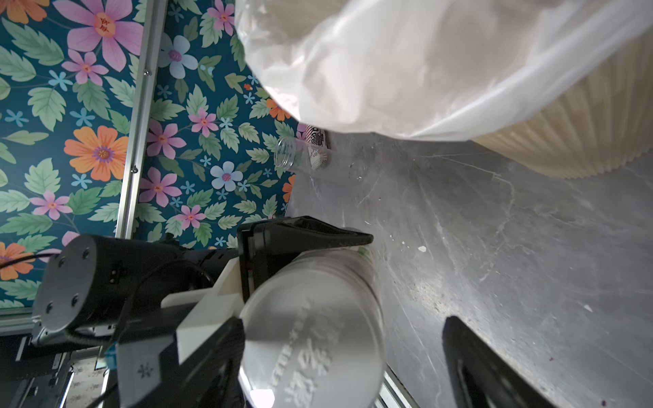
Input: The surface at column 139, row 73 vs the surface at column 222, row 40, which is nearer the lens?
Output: surface at column 139, row 73
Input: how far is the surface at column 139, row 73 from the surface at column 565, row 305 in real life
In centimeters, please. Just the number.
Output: 78.8
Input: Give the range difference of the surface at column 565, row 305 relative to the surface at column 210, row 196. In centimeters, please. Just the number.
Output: -46.0
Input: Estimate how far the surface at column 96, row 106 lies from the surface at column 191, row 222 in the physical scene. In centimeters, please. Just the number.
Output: 32.8
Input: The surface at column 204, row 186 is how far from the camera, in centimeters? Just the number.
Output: 67.0
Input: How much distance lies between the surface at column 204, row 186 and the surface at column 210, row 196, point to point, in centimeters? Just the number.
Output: 3.4
